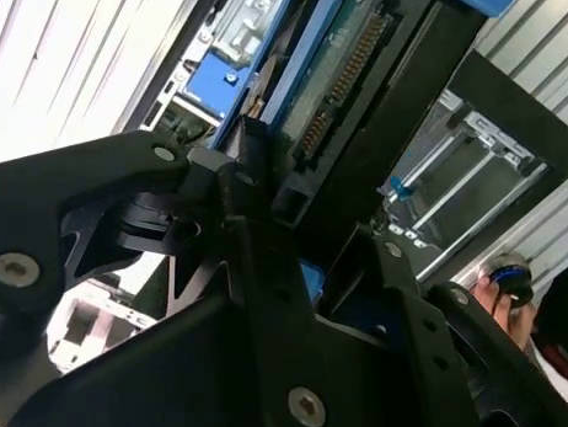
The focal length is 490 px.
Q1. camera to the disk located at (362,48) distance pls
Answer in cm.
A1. ~12 cm

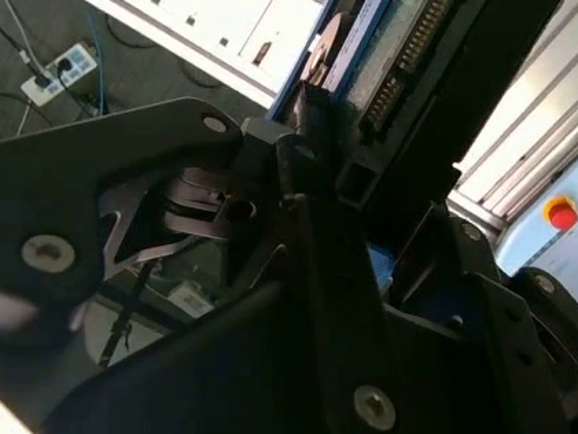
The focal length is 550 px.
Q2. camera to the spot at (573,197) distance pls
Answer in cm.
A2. ~60 cm

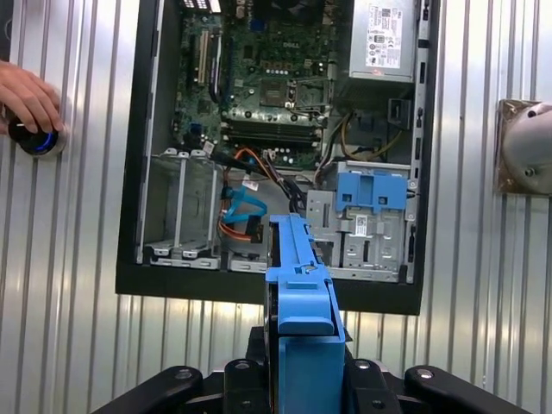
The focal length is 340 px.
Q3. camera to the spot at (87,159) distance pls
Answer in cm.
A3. ~57 cm

